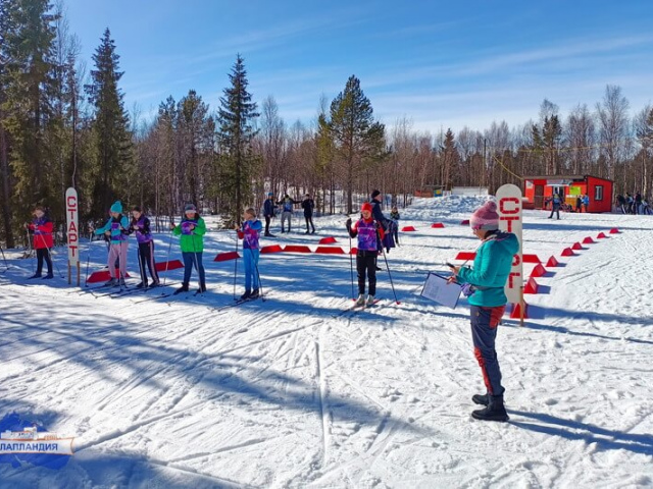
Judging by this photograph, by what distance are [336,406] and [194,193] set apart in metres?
39.1

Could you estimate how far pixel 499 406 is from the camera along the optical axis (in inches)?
150

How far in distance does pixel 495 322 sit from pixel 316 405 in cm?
176

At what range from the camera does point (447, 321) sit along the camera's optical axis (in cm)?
713

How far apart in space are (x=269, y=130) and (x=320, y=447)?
4612cm

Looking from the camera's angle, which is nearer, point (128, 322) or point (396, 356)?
point (396, 356)

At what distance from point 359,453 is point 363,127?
33722 millimetres

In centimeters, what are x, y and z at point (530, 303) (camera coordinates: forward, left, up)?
(807, -365, -105)

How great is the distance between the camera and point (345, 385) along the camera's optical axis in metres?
4.62

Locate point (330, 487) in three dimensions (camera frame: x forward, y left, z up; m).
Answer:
(2.93, -0.02, -1.58)

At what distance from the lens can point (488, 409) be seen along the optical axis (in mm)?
3827

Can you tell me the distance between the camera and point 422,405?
4.13 meters

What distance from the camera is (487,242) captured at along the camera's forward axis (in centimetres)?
379

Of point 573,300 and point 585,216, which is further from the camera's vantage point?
point 585,216

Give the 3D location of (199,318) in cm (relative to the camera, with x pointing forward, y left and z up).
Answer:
(740, 207, -121)

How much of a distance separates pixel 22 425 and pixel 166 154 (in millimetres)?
41878

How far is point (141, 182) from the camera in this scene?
41.3 m

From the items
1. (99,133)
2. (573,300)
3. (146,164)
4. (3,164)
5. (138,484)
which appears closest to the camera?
(138,484)

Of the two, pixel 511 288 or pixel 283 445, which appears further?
pixel 511 288

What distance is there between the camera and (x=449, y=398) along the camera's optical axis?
4280 millimetres

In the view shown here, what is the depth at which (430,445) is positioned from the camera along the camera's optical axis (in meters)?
3.45

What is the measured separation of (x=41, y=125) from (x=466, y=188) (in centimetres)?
5121

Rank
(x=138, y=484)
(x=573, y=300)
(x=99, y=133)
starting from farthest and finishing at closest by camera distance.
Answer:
1. (x=99, y=133)
2. (x=573, y=300)
3. (x=138, y=484)
